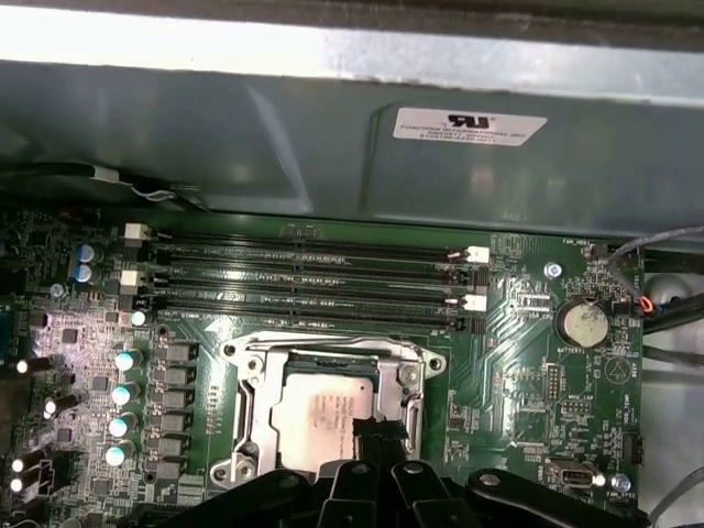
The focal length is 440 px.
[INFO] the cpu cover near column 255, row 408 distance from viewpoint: 19.2 centimetres
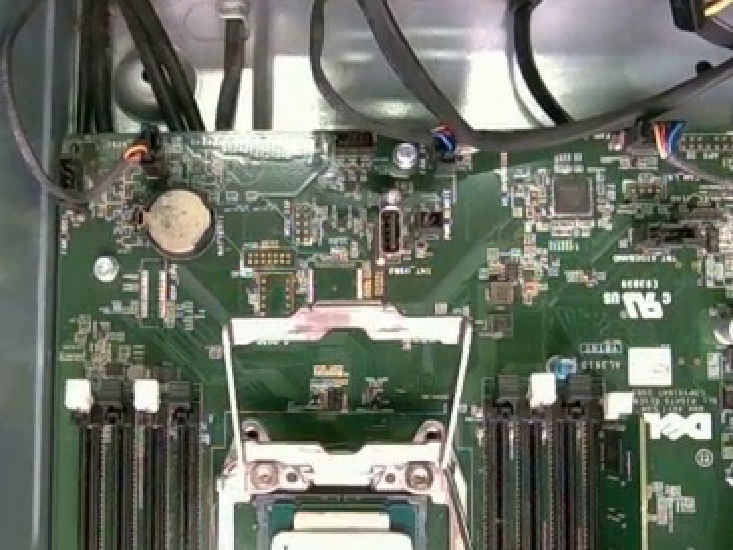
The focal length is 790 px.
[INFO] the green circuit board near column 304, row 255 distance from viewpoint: 24.8 centimetres
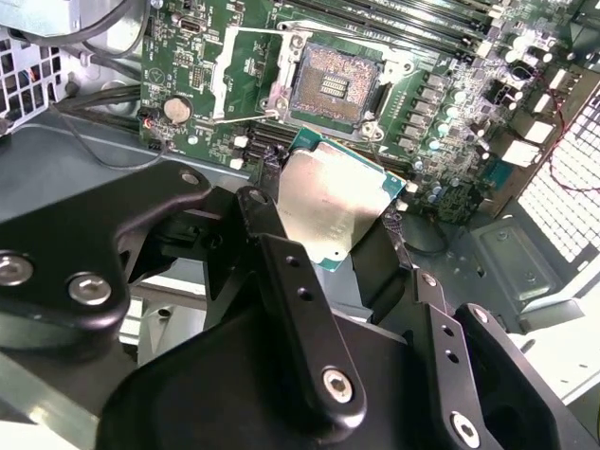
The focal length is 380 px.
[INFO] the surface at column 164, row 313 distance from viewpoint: 43.0 centimetres
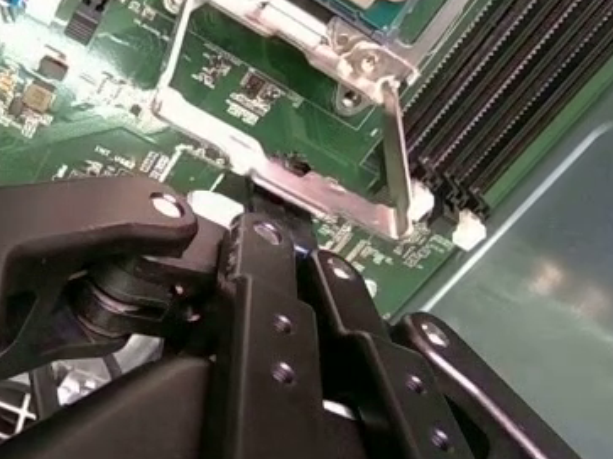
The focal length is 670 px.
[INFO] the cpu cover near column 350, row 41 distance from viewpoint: 18.3 centimetres
